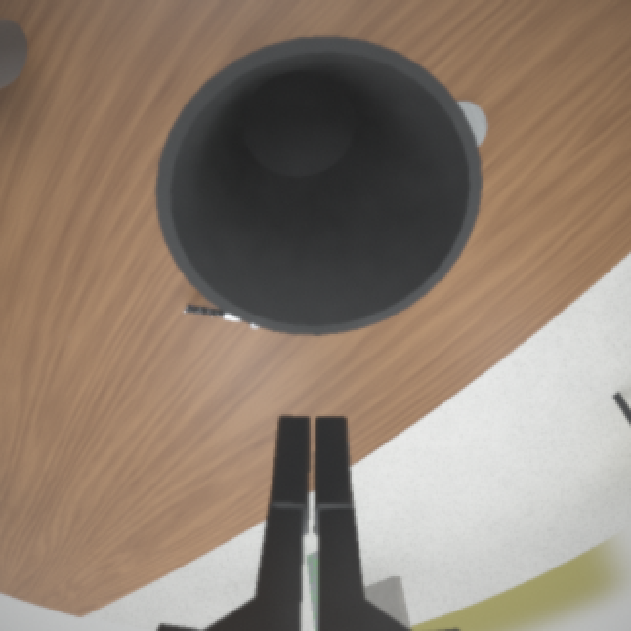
> How far is the cup beyond where the jaws currently end, along the gripper axis? Answer in a sentence.
Measured along the approach axis, the fingertips are short of the cup by 7.7 centimetres.
> How far is point <217, 174> beyond where the jaws currently end, along the gripper axis? Answer in a sentence.
Measured along the approach axis, the fingertips are short of point <217, 174> by 4.2 centimetres.
> How far is point <393, 387> beyond where the jaws currently end, along the gripper axis? Answer in a sentence.
Measured along the approach axis, the fingertips are short of point <393, 387> by 11.6 centimetres.
> I need to line up with point <393, 387>. How far sideways? Answer in a sentence.
The side-to-side move that centers the gripper on point <393, 387> is 4.6 centimetres right.
